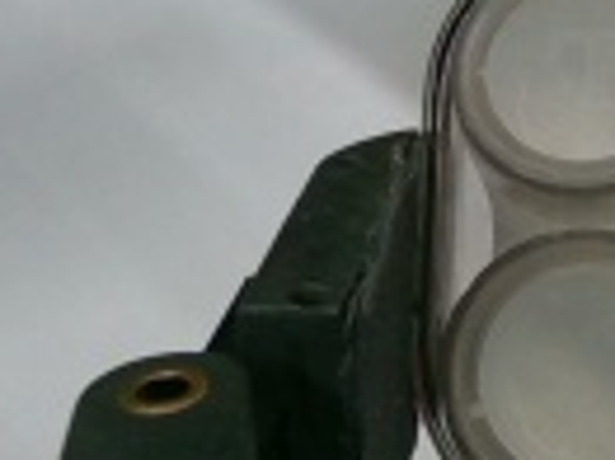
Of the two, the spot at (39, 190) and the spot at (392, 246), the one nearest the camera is the spot at (392, 246).
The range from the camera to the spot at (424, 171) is 9.3 cm.
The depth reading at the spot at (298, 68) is 40.8 cm.
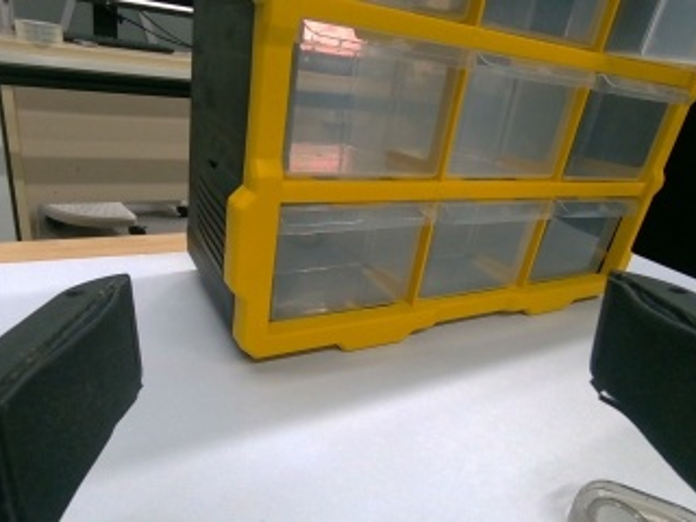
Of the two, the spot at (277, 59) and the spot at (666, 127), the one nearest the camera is the spot at (277, 59).
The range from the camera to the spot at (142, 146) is 136.6 cm.
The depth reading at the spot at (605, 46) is 34.6 cm.
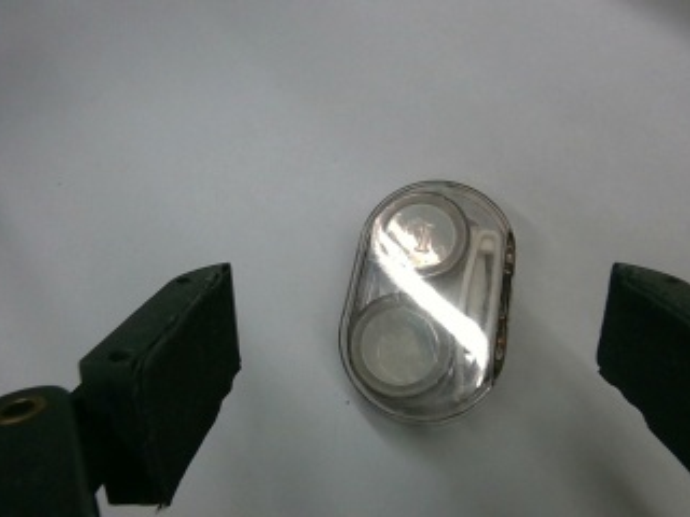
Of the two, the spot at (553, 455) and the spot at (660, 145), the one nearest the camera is the spot at (553, 455).
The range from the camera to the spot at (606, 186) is 13.3 cm.
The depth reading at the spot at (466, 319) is 11.3 cm.
